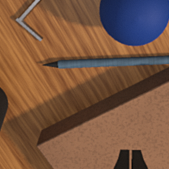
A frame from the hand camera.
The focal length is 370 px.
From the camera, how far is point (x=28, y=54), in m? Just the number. 0.340
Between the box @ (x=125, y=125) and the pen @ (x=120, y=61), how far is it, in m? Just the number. 0.058
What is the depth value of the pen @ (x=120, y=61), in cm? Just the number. 32.8
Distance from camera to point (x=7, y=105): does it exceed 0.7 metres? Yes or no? No
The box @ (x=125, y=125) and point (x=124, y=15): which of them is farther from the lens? box @ (x=125, y=125)
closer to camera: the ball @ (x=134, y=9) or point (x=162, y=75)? ball @ (x=134, y=9)
